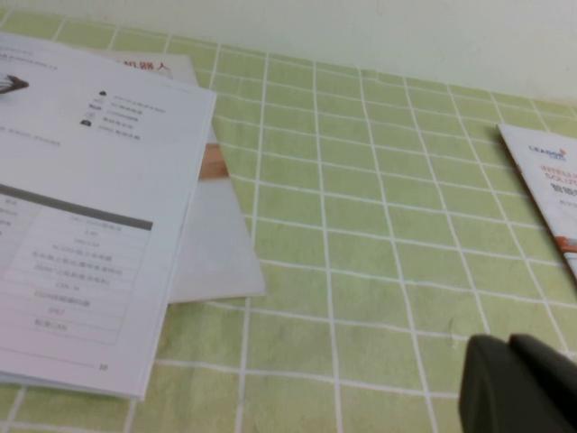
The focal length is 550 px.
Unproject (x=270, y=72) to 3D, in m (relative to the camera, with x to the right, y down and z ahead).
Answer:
(-0.017, -0.152, 0.534)

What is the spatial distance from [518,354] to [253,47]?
0.514 m

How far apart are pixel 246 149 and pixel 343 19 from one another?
8.20 inches

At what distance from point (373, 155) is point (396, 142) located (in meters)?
0.038

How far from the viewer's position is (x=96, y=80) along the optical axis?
428 millimetres

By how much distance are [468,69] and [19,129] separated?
448 millimetres

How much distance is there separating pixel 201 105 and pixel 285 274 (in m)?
0.188

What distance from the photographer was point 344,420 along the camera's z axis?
0.893ft

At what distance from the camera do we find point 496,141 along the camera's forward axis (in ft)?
1.732

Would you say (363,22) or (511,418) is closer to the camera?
(511,418)

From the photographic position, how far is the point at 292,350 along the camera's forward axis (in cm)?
29.6

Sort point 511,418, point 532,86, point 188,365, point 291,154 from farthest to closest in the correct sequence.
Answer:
1. point 532,86
2. point 291,154
3. point 188,365
4. point 511,418

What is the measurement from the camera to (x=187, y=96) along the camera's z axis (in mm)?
455

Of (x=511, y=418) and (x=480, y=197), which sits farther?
(x=480, y=197)

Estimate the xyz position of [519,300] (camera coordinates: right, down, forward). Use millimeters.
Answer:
(154, 48, 365)

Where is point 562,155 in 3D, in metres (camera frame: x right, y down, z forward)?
(0.261, -0.069, 0.524)

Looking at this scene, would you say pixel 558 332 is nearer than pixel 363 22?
Yes

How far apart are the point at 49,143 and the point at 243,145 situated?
14.2 cm

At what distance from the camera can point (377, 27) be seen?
55.6 centimetres

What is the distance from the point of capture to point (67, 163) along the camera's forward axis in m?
0.348

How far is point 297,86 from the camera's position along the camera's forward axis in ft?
1.725

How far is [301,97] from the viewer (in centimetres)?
51.1

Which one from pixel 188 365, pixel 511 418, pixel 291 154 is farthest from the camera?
pixel 291 154
